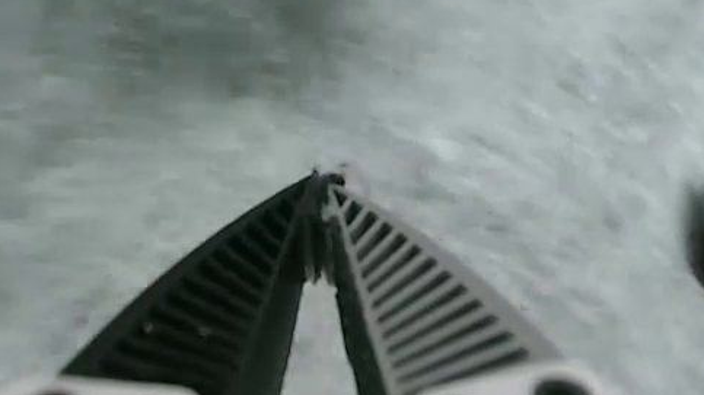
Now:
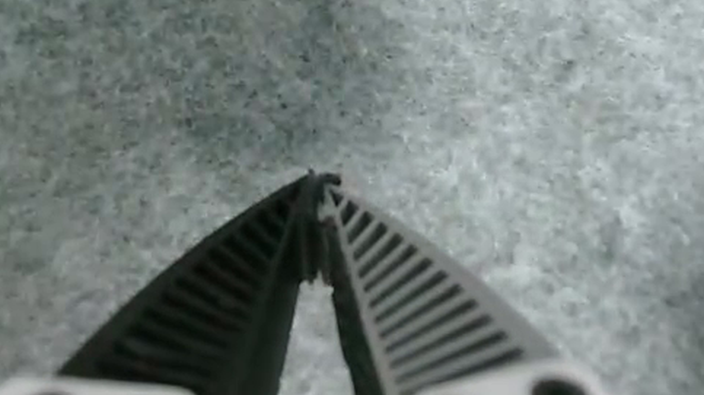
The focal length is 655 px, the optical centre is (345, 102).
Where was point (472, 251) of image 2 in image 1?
hidden
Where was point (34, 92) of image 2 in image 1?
out of view
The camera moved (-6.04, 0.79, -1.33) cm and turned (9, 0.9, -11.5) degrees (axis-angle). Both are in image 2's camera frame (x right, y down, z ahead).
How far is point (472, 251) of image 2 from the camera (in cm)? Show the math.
Same point in image 1: hidden, so can't triangulate
Depth ≈ 15.6 cm
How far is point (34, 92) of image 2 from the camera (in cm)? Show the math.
Same point in image 1: out of view, so can't triangulate
Depth ≈ 14.4 cm
